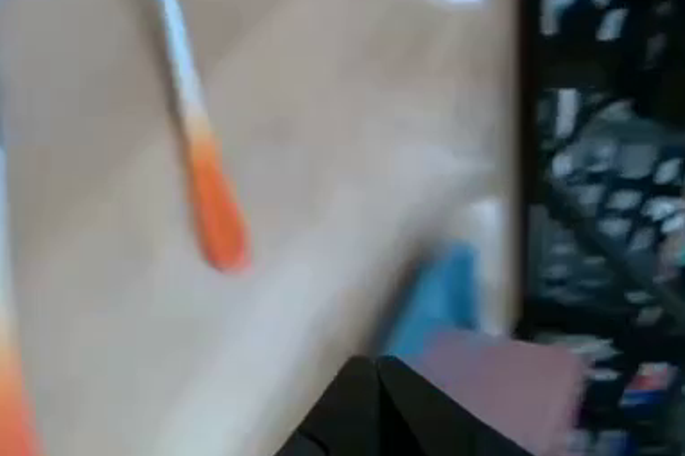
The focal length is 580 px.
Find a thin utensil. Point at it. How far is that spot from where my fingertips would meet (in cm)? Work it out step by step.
Where the fingertips would meet: at (367, 375), depth ≈ 11.0 cm
Thin utensil: at (223, 228), depth ≈ 21.8 cm
Ahead = object depth - fingertip depth = 21.8 - 11.0 = 10.8 cm
Right of the fingertips ≈ -4.4 cm
Down from the fingertips ≈ -3.6 cm
Straight-line distance = sqrt(ahead^2 + right^2 + down^2) = sqrt(10.8^2 + (-4.4)^2 + (-3.6)^2) = 12.2 cm
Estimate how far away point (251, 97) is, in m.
0.21
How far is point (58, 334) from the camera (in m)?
0.17
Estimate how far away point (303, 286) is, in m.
0.28
